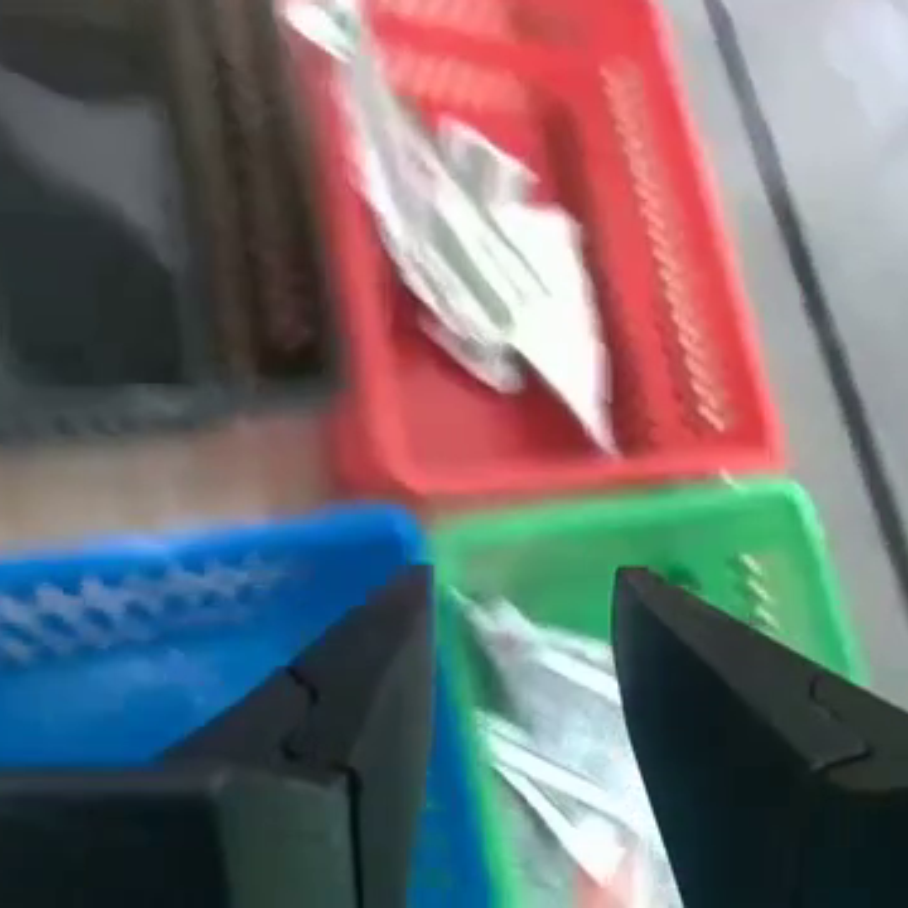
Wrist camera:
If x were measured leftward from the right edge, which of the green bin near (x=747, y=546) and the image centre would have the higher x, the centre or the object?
the centre
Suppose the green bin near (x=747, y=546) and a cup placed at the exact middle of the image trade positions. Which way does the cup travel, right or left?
right
